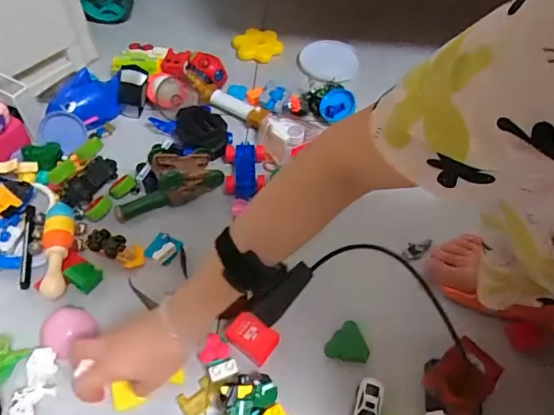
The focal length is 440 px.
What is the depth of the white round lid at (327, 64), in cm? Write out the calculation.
Opposite edges: (296, 61), (358, 61)
True size ≈ 13.8 cm
Size in pixels = 358 − 296 = 62 px
Distance = focal length × true size / size in pixels = 440 × 13.8 / 62 = 97.9 cm
